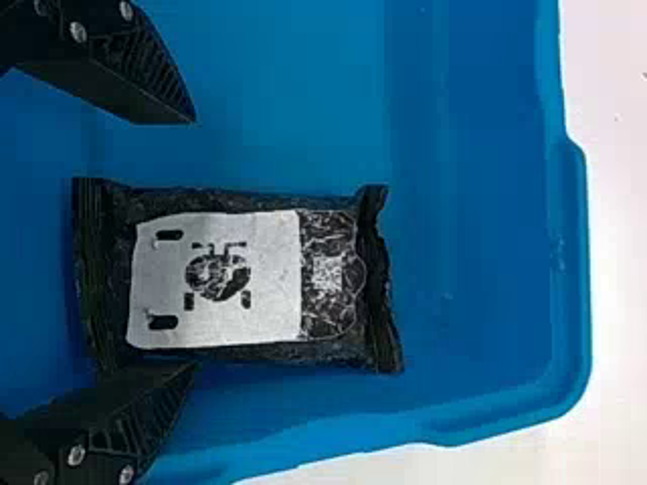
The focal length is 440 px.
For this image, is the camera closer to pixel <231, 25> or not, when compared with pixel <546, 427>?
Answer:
Yes
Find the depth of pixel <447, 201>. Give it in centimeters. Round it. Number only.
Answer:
24
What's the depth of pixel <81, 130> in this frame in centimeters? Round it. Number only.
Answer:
20
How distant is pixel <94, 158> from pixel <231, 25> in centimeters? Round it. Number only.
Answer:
9
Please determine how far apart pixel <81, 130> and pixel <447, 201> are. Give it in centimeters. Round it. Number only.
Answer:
18
